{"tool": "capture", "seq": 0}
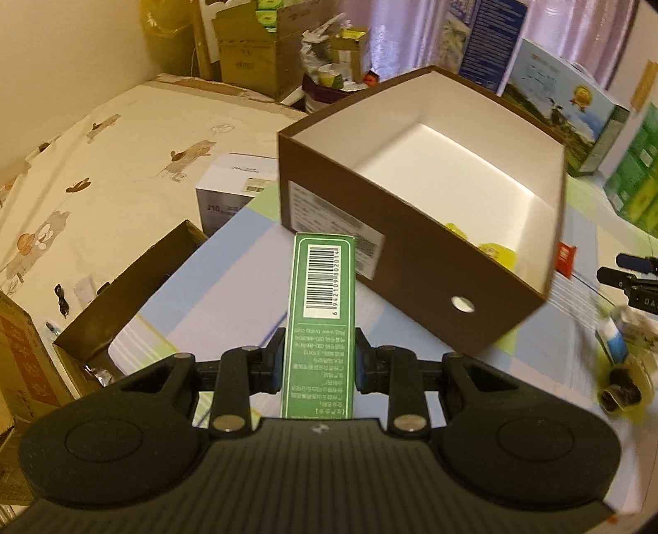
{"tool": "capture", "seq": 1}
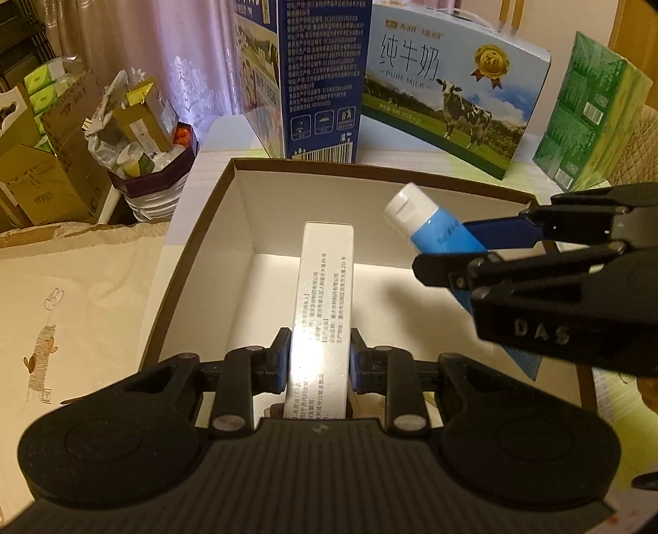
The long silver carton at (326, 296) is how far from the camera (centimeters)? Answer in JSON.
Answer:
{"result_cm": 13.9}
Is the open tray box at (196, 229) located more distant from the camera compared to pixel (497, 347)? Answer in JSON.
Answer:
{"result": false}
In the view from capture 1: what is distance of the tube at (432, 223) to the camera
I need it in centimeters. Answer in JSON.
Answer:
{"result_cm": 16.1}
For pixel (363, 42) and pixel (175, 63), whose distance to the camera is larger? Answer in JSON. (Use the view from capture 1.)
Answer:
{"result": "pixel (175, 63)"}
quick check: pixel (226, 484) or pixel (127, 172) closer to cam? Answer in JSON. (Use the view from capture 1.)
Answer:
{"result": "pixel (226, 484)"}
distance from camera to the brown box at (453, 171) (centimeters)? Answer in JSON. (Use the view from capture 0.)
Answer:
{"result_cm": 42.4}
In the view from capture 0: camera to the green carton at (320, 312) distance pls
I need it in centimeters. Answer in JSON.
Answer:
{"result_cm": 13.4}
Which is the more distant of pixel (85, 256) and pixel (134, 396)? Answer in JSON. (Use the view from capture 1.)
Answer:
{"result": "pixel (85, 256)"}
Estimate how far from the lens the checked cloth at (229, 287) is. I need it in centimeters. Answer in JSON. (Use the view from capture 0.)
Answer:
{"result_cm": 28.4}
